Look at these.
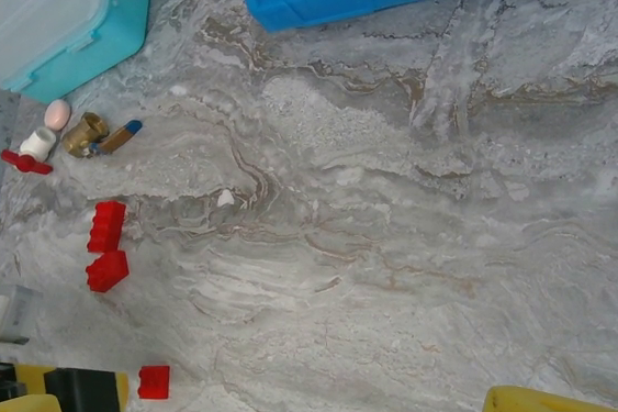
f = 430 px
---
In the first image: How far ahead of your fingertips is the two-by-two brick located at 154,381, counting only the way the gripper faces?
The two-by-two brick located at 154,381: 0.251 m.
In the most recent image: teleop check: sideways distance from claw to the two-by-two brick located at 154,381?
Maybe 0.111 m left.
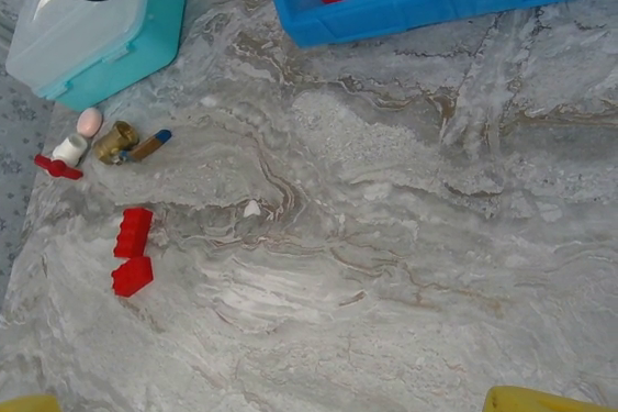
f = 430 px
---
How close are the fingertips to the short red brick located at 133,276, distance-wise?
Distance is 0.431 m.
